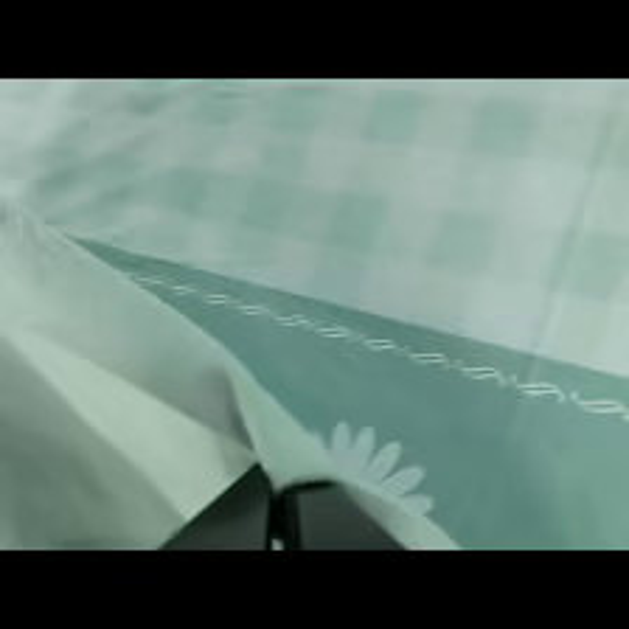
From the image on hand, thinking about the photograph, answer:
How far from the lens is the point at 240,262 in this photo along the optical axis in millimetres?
499

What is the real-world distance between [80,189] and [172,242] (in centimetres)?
12.7

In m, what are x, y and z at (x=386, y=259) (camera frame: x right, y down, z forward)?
(0.078, -0.062, 0.444)

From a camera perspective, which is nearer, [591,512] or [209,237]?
[591,512]

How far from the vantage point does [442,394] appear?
412mm

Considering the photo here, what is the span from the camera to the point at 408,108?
1.490 ft

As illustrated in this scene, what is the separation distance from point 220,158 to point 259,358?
16.8cm

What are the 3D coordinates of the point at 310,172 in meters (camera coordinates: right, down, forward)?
(0.028, -0.132, 0.480)

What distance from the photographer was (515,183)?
41.2cm

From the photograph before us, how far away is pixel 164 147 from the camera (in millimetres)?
548

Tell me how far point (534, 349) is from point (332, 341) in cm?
13.3

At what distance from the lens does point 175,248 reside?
0.529 metres

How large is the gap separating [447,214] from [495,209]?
3.0cm

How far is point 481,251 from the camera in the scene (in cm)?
41.4

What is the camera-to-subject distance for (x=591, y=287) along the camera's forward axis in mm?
380

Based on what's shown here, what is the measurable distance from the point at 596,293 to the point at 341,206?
0.180 metres

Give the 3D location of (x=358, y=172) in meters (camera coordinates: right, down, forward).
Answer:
(0.061, -0.127, 0.464)

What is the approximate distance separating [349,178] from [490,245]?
115 mm

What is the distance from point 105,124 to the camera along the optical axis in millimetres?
591

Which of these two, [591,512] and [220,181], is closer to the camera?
[591,512]

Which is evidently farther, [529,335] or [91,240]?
[91,240]
